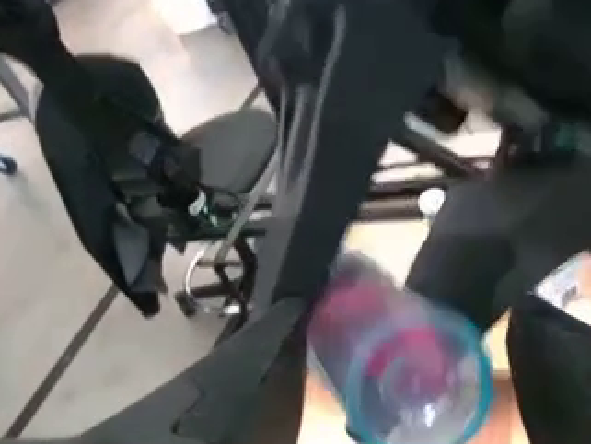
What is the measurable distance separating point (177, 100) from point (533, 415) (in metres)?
3.490

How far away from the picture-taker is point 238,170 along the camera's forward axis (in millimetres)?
1550

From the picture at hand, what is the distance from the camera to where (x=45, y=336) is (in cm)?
234.1

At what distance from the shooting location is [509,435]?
1.588 feet

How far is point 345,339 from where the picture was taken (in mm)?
94

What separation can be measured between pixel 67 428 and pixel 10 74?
87.43 inches

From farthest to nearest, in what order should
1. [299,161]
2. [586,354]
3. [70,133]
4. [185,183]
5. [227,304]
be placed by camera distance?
1. [227,304]
2. [70,133]
3. [185,183]
4. [299,161]
5. [586,354]

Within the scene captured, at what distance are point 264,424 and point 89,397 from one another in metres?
2.096

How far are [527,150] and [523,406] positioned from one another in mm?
63

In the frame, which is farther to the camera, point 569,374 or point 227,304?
point 227,304

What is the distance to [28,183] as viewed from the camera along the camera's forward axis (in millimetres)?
3585

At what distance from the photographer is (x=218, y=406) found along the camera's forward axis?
2.64 inches

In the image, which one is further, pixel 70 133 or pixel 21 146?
pixel 21 146

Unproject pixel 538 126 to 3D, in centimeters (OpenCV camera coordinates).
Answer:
(5.4, -2.1, 12.7)

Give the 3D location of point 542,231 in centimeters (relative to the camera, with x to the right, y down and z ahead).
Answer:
(5.0, 0.2, 11.7)

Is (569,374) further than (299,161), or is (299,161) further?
(299,161)

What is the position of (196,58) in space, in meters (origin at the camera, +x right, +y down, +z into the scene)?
(-0.628, -1.053, 3.897)

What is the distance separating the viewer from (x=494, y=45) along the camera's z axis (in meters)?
0.114

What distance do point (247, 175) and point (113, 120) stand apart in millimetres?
742

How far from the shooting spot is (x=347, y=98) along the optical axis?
0.354 ft

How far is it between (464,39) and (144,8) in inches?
218.91

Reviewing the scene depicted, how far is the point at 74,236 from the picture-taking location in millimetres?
2883

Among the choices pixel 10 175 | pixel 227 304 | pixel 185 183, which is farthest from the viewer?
pixel 10 175
